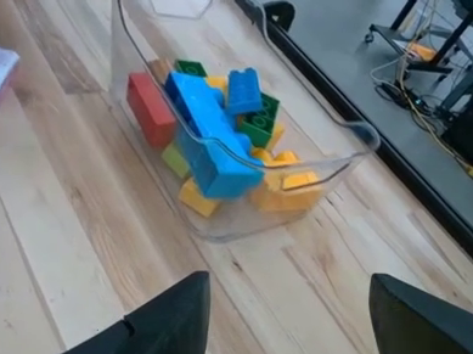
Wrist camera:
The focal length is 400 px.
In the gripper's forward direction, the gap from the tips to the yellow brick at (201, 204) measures 0.240 meters.
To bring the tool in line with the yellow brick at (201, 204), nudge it left.
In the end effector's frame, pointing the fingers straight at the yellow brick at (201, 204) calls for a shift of 0.057 meters left and 0.056 meters down.
